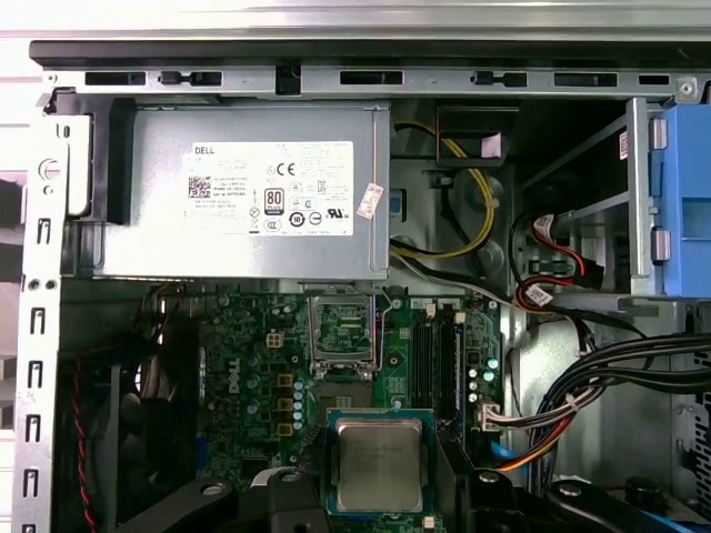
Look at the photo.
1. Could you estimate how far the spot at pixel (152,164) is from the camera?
Maybe 20 cm.
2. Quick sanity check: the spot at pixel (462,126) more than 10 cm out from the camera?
yes
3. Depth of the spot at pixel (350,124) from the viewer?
I'd say 20 cm.
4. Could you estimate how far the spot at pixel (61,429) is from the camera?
Roughly 18 cm.
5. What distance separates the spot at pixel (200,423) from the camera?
33 cm from the camera.
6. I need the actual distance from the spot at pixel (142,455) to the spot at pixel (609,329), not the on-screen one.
I get 28 cm.
